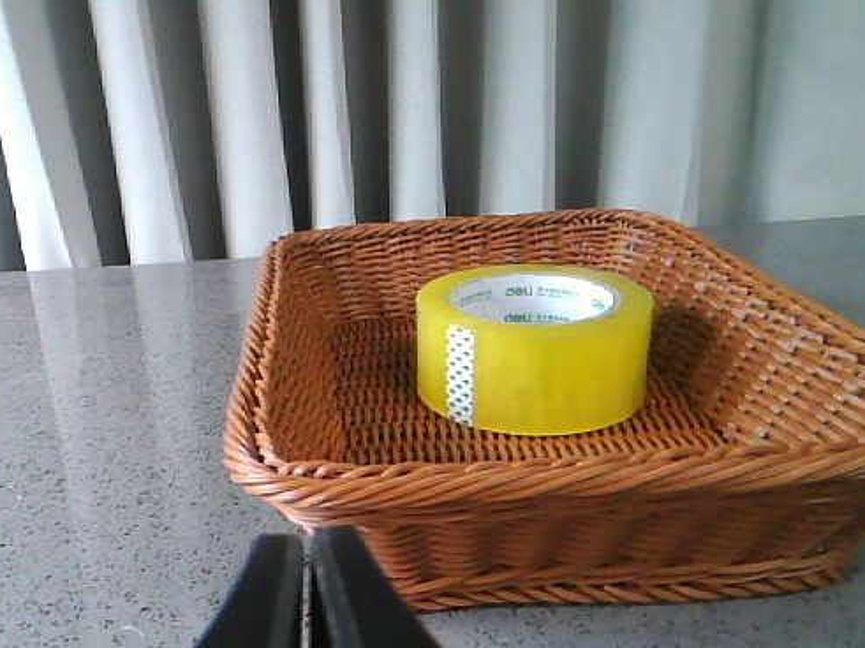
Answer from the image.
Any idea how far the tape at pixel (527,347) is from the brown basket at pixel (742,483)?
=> ~13.2 cm
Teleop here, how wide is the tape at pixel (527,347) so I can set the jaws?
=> ~10.8 cm
